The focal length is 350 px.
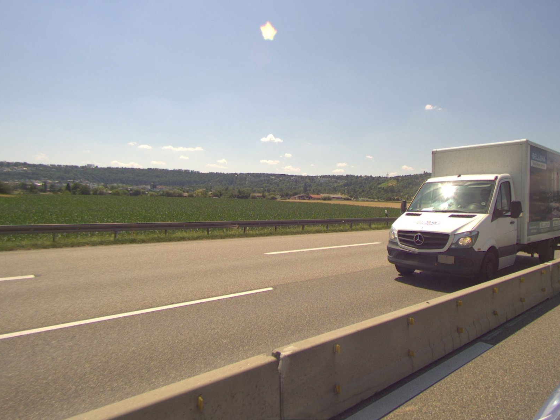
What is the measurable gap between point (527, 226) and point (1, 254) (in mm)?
14103

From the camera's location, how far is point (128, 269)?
8.11m

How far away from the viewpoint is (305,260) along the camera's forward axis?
31.1 ft

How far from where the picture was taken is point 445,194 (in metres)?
8.47

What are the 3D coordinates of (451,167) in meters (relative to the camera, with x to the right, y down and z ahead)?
(4.50, -1.07, 8.89)

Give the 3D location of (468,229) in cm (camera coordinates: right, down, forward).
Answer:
(354, 34, 637)

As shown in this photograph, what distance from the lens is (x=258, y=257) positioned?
10074 millimetres

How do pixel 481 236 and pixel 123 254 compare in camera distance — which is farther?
pixel 123 254

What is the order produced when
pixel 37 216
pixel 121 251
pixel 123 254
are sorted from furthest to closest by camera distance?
1. pixel 37 216
2. pixel 121 251
3. pixel 123 254

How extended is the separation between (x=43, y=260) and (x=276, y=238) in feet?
28.7

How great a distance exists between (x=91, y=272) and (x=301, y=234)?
11539mm

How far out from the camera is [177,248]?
1204 centimetres

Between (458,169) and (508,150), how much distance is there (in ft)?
4.02

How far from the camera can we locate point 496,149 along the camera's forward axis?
26.2 ft

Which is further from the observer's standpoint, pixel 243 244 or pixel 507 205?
pixel 243 244

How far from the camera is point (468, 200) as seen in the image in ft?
27.3

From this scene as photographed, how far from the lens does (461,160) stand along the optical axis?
28.5 feet

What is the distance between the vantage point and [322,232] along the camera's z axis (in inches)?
773

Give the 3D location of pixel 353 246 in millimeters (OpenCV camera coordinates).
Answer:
(2733, 1300, 12731)

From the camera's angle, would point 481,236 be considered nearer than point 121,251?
Yes

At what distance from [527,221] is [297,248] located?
6887 mm

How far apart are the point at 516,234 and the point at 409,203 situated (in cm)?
233

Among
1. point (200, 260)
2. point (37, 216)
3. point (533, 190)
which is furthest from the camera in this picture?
point (37, 216)
